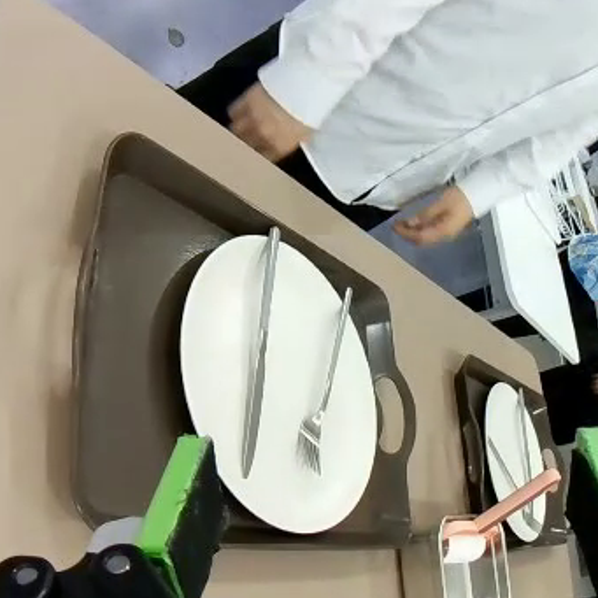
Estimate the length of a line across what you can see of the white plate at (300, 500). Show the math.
Physical size ≈ 25.1 cm
Opposite edges: (229, 240), (325, 528)
Apparent size = √((325 − 229)² + (528 − 240)²) = 304 px
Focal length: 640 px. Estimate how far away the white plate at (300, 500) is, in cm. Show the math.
Depth = focal length × physical size ÷ apparent size = 640 × 25.1 ÷ 304 = 52.8 cm
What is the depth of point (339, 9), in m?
0.583
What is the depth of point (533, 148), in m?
0.817
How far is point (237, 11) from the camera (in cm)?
224.2
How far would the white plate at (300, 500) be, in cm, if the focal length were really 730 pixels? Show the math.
Depth = focal length × physical size ÷ apparent size = 730 × 25.1 ÷ 304 = 60.3 cm
